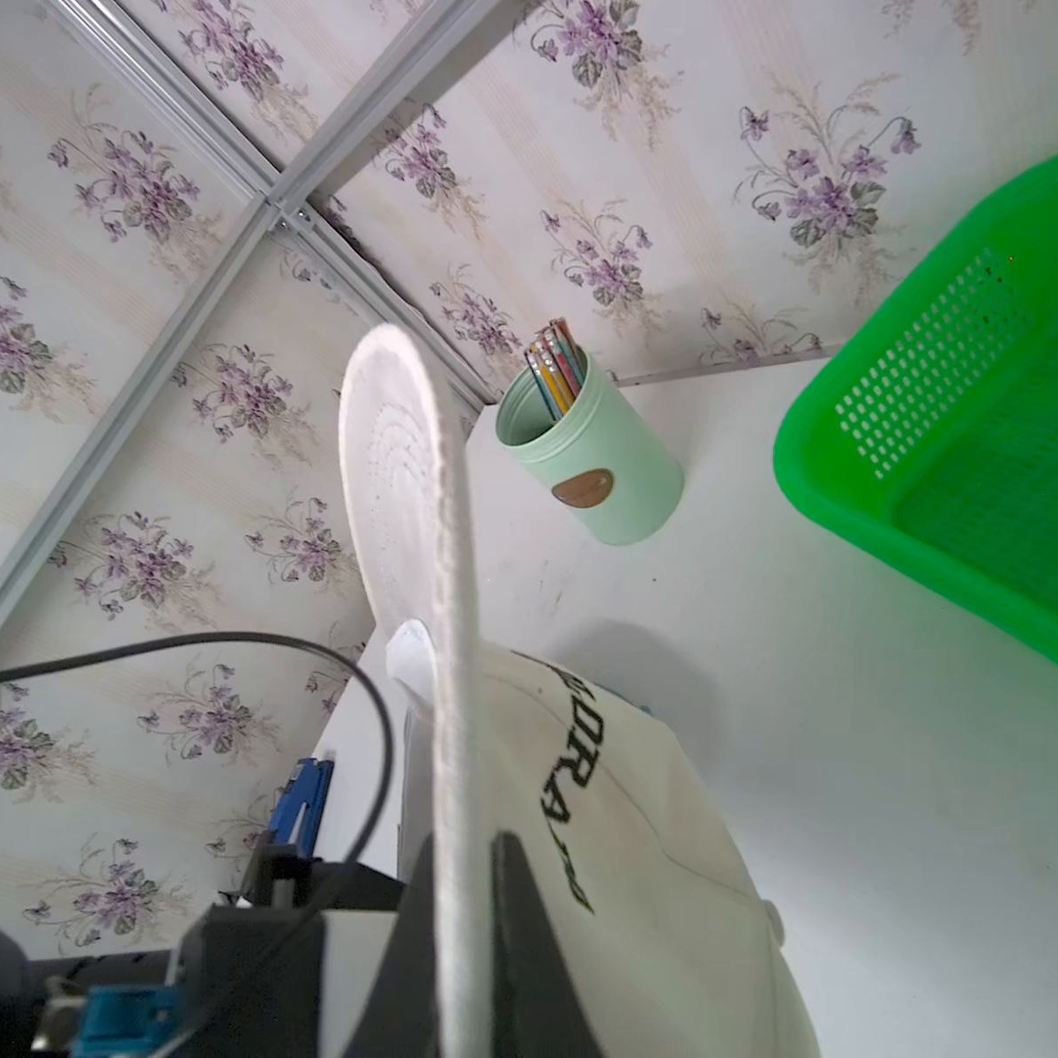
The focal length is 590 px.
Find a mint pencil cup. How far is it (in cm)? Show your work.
Pixel: (598, 457)
Opposite edges: (522, 372), (654, 530)
Apparent span = √((654 − 522)² + (530 − 372)²) = 206 px
Actual span ≈ 18.2 cm
Distance = focal length × actual span / apparent span = 590 × 18.2 / 206 = 52.1 cm
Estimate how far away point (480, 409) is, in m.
0.939
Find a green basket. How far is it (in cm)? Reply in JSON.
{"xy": [1045, 435], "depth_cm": 37.1}
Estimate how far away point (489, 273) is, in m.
0.716
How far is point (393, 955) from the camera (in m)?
0.069
